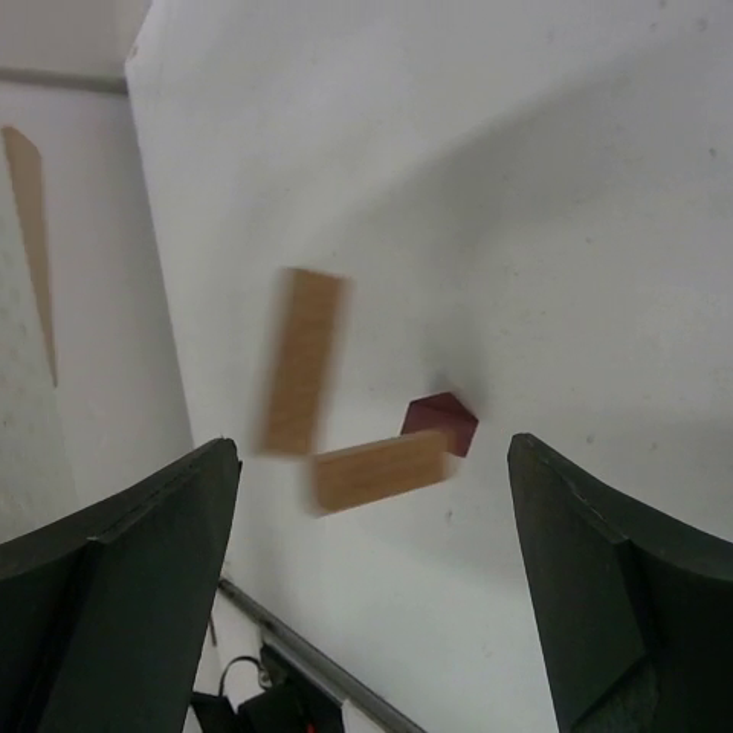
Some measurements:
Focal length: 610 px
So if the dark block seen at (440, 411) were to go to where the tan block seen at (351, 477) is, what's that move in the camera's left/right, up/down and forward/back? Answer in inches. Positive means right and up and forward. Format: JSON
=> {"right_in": -1.8, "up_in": -1.0, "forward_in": -2.7}
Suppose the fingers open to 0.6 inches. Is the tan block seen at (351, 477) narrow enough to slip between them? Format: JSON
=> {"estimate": false}
